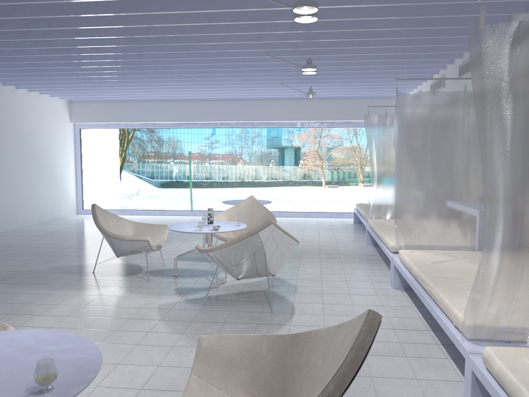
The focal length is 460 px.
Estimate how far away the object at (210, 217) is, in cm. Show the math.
Edges: (210, 207), (210, 225)
True span ≈ 18.3 cm
Span in the image = 225 − 207 = 18 px
Depth = focal length × true span ÷ span in the image = 460 × 18.3 ÷ 18 = 467.7 cm
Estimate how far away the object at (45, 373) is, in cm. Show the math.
Edges: (51, 358), (43, 392)
True span ≈ 10.6 cm
Span in the image = √((51 − 43)² + (392 − 358)²) = 35 px
Depth = focal length × true span ÷ span in the image = 460 × 10.6 ÷ 35 = 139.3 cm
